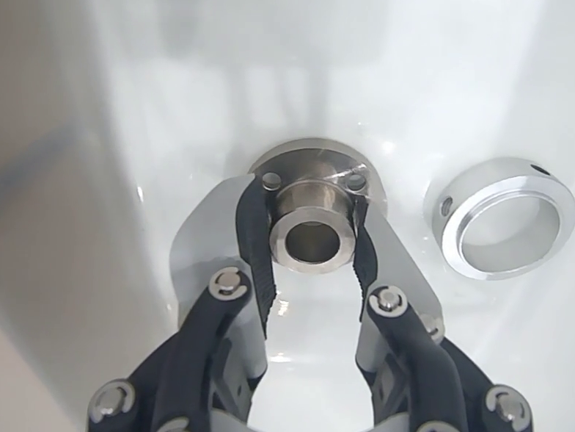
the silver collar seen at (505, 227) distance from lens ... 5.5 in
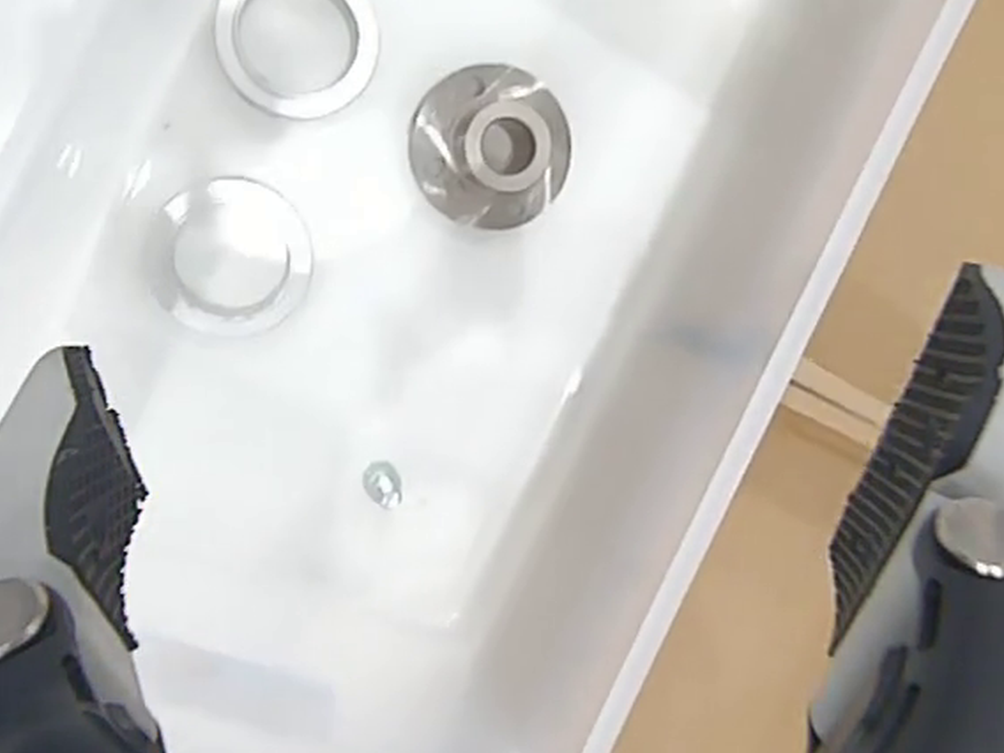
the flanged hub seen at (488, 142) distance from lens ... 11.1 in
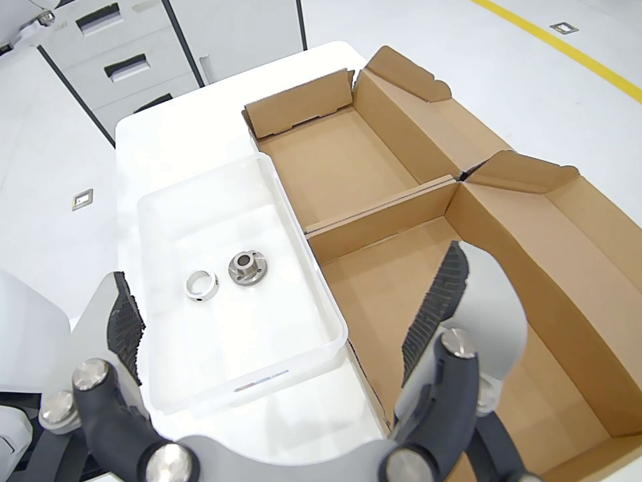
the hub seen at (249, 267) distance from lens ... 17.3 in
